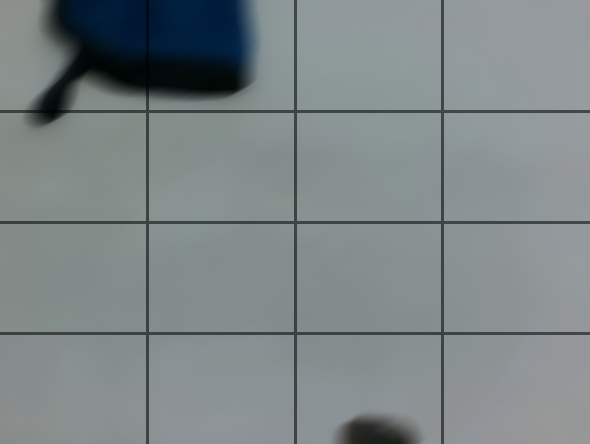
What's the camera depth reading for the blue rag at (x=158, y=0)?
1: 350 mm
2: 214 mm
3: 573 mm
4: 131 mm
3

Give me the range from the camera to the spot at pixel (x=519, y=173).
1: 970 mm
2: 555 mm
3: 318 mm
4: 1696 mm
2

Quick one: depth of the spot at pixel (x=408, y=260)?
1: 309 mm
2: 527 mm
2

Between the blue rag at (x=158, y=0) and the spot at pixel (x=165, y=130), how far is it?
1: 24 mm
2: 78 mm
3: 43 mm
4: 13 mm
2

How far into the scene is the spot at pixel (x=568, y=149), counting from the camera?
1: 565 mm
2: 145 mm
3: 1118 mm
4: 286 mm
1

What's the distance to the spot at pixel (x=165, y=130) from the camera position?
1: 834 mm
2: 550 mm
2

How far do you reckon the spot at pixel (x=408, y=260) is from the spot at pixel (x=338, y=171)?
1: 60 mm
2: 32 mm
1

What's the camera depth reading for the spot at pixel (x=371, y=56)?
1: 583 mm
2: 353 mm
1

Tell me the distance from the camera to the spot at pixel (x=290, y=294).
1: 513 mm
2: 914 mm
1

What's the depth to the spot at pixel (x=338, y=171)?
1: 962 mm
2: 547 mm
2

